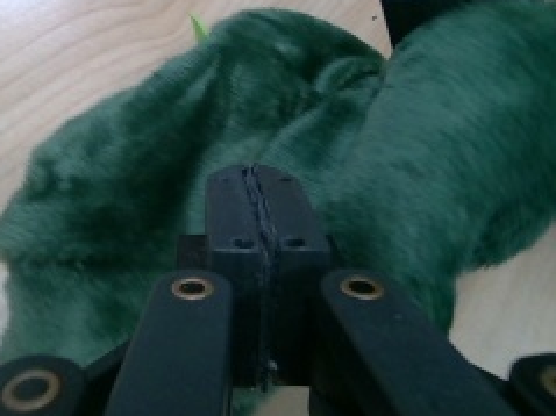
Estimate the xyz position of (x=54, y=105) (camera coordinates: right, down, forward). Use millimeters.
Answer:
(-95, -44, 201)

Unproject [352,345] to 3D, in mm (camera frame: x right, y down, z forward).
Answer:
(9, 17, 64)

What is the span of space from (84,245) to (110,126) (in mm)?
36

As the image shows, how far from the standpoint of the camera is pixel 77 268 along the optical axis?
0.401ft

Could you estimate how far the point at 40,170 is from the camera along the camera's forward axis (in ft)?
0.422

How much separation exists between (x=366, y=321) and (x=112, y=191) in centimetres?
8.8

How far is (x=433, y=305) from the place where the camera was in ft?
0.332

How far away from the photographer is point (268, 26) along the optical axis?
176mm

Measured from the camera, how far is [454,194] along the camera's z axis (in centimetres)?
10.3

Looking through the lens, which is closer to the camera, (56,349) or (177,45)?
(56,349)

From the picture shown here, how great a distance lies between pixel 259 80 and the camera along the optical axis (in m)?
0.166

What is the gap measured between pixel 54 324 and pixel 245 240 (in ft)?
0.176

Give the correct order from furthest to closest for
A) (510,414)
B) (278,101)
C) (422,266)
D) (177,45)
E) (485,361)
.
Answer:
(177,45), (485,361), (278,101), (422,266), (510,414)

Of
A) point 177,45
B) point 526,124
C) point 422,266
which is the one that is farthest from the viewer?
point 177,45

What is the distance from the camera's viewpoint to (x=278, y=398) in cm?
17.8

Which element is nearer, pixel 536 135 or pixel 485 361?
pixel 536 135

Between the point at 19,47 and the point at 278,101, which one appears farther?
the point at 19,47

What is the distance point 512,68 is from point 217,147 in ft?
0.266

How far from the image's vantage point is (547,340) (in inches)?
8.78

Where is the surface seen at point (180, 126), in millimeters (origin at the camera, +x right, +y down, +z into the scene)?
(-29, -24, 148)

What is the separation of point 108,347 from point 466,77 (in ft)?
0.316

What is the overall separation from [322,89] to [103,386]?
0.432 feet

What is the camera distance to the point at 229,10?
261 millimetres
